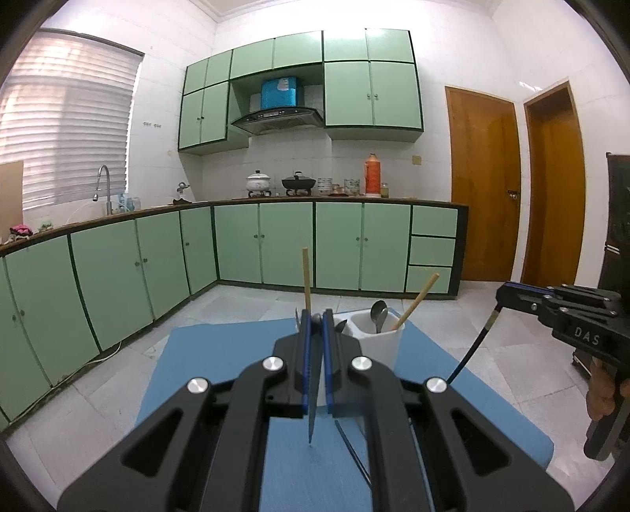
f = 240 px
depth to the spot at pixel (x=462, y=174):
2.0 meters
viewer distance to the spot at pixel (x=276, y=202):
1.9 meters
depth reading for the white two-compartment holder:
0.3 meters
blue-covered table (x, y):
(x=213, y=362)
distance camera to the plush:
not in view
